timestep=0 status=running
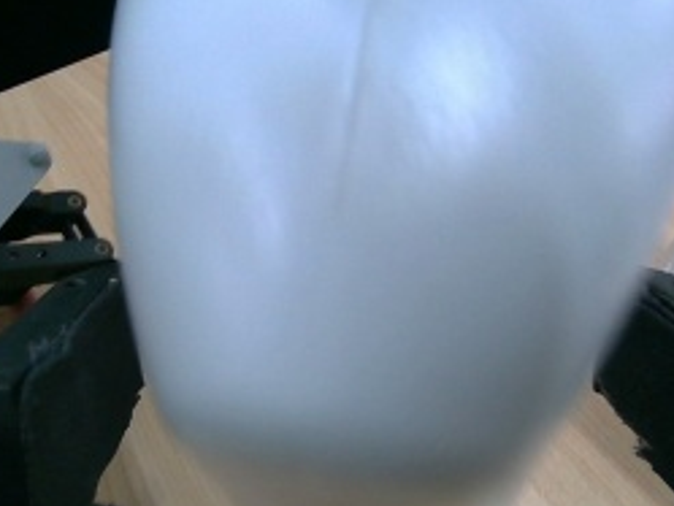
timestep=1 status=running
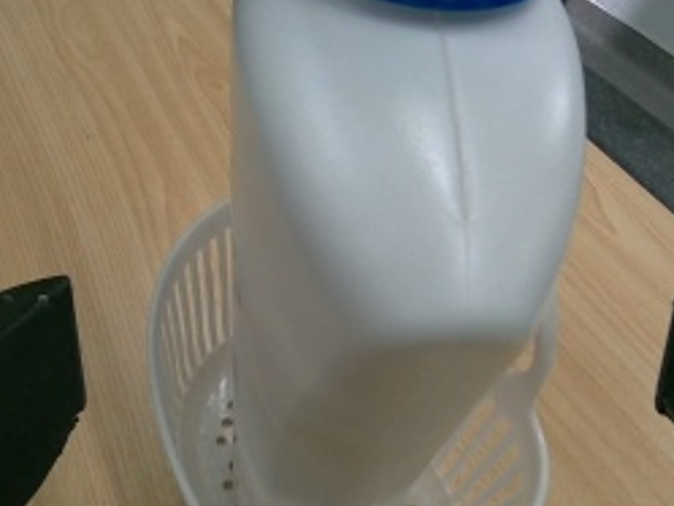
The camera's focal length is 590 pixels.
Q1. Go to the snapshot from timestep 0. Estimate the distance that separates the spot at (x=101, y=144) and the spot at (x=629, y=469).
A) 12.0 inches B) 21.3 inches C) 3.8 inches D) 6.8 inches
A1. A

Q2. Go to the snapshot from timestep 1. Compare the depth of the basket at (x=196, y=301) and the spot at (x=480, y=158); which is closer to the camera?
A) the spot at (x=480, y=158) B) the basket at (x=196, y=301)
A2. A

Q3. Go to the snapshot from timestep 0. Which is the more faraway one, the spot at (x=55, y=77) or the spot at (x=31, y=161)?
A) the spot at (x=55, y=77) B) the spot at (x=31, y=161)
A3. A

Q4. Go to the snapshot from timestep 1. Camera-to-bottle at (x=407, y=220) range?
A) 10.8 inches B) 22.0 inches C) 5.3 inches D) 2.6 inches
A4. D

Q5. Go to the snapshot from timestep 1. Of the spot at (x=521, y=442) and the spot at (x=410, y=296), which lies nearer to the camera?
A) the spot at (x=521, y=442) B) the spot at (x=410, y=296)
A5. B

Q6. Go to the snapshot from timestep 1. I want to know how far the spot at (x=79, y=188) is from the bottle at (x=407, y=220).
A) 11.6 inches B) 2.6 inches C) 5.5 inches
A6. A

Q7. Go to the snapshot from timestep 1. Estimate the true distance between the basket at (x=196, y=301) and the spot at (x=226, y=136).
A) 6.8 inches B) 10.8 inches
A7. A

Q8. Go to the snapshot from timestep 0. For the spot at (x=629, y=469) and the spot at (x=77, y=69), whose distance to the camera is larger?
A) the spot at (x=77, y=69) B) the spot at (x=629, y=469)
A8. A

